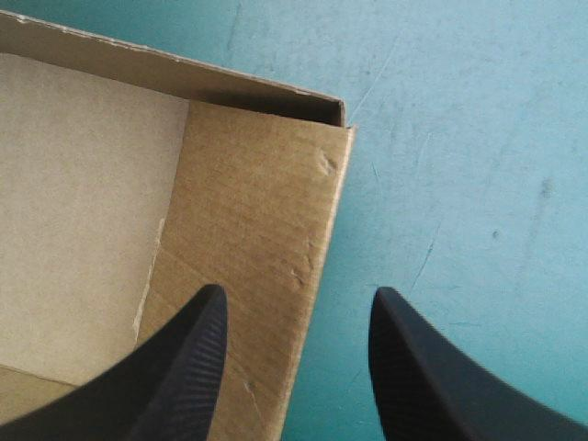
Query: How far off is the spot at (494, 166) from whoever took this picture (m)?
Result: 0.26 m
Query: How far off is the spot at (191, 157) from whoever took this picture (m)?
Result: 0.24 m
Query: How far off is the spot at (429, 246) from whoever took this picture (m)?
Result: 0.26 m
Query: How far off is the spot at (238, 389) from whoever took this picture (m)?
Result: 0.18 m
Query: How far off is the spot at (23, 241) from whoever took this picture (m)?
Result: 0.26 m
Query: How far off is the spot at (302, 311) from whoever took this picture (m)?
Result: 0.15 m
